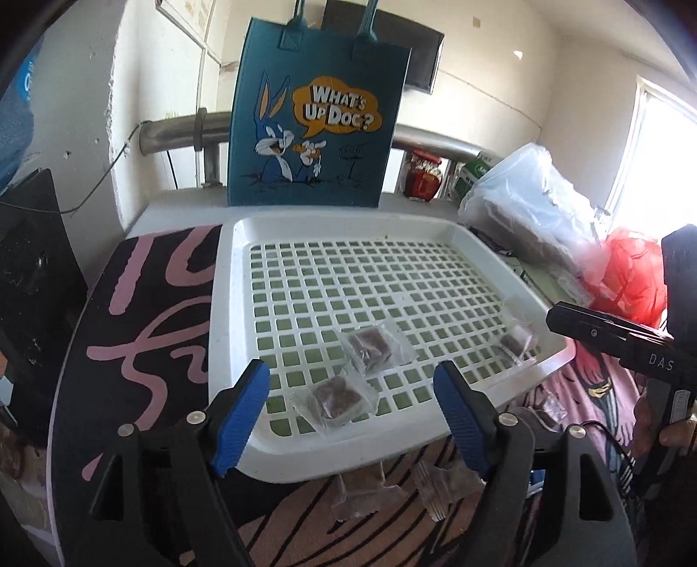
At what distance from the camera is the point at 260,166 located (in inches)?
13.78

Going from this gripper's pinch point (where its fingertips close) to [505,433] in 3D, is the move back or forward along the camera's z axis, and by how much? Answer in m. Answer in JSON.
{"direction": "back", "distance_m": 0.070}

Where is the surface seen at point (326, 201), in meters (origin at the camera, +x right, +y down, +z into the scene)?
(-0.039, -0.148, 0.416)

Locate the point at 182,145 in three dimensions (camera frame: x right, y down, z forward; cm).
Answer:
(-28.6, -25.2, 33.9)

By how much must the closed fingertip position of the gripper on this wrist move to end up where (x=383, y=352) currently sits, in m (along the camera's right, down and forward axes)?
(0.022, 0.003, 0.039)

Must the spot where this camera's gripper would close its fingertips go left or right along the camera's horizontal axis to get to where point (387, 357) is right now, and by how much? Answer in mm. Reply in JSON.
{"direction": "right", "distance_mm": 25}

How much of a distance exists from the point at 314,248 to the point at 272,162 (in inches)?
7.16

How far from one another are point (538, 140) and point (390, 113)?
2427 millimetres

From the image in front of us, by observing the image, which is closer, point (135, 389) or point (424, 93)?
point (135, 389)

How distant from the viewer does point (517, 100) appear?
142.2cm

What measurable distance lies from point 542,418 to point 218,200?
1.590 ft

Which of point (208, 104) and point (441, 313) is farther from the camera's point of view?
point (208, 104)

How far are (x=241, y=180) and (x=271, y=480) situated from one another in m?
0.378

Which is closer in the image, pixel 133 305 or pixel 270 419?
pixel 270 419

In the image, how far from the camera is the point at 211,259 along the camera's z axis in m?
0.249

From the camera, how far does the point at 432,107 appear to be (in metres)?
1.386

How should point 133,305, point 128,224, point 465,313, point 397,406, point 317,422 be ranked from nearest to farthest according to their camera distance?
point 317,422
point 397,406
point 133,305
point 465,313
point 128,224

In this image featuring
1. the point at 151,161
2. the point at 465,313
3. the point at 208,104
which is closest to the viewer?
the point at 465,313

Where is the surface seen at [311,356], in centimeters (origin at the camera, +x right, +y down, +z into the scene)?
(-2.6, 4.3, 17.7)

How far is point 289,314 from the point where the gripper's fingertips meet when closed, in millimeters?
88

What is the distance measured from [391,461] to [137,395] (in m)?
0.172

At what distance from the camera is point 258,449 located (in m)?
0.102

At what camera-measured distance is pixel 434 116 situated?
1.436 metres

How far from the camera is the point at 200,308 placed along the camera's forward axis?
200 mm

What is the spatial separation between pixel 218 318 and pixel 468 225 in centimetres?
44.3

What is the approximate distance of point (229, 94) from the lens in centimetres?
100.6

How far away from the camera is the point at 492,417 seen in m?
0.069
